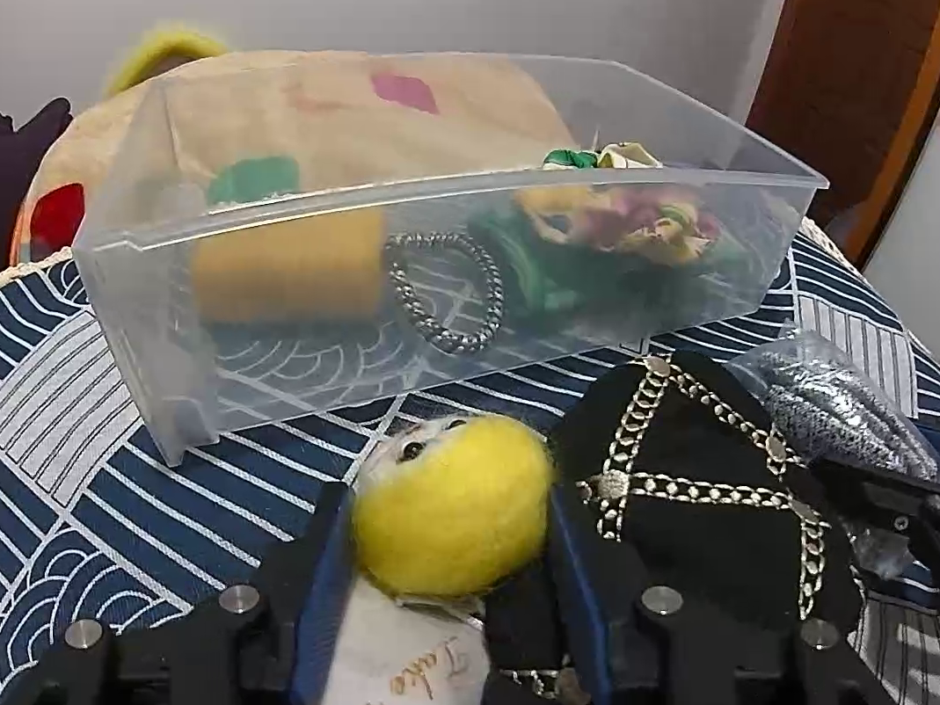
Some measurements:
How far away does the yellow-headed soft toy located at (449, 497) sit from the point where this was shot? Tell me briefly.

The yellow-headed soft toy located at (449, 497) appears at a camera distance of 10.1cm.

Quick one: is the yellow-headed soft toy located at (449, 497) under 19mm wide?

no

